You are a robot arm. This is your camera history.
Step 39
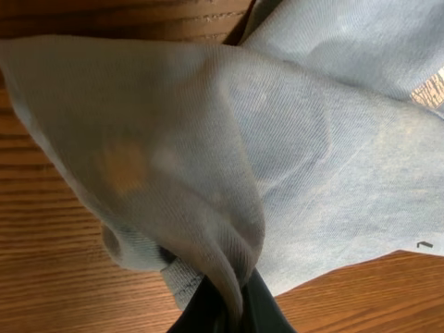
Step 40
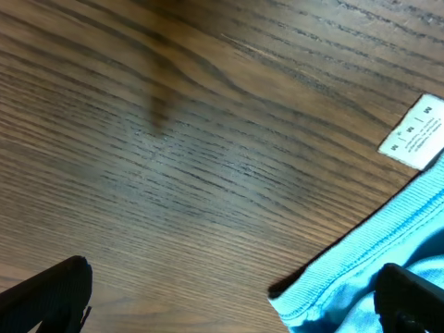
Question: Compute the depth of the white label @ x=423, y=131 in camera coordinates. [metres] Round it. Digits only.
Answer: 0.11

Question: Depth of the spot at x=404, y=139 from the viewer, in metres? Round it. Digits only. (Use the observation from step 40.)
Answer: 0.11

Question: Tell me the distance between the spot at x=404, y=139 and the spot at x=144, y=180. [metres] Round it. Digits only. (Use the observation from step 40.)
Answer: 0.11

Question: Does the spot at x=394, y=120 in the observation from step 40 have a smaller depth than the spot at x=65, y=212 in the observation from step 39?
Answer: Yes.

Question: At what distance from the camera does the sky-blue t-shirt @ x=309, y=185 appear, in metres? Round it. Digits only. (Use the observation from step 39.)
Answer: 0.14

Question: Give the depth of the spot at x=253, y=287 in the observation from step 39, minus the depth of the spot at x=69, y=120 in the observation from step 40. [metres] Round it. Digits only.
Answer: -0.05

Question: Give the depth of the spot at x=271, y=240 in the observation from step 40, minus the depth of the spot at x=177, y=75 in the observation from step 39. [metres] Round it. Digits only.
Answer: 0.04

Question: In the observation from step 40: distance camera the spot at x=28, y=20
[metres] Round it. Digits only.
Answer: 0.10

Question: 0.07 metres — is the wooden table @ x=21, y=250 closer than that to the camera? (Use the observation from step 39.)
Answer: No.

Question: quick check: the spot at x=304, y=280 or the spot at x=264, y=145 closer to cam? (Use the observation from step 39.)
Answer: spot at x=264, y=145

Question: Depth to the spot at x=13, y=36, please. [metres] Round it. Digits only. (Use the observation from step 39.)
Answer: 0.10

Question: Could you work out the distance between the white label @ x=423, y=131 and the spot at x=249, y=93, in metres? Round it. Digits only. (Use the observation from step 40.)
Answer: 0.07

